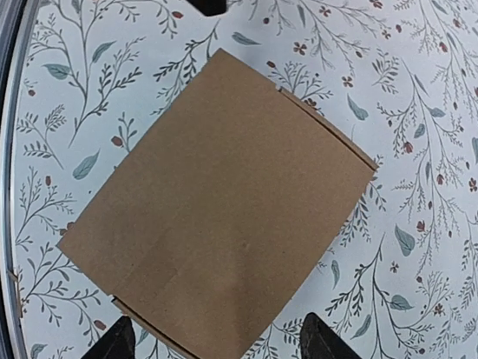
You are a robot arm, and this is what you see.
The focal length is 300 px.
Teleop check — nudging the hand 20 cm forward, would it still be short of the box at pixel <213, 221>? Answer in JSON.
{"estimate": false}

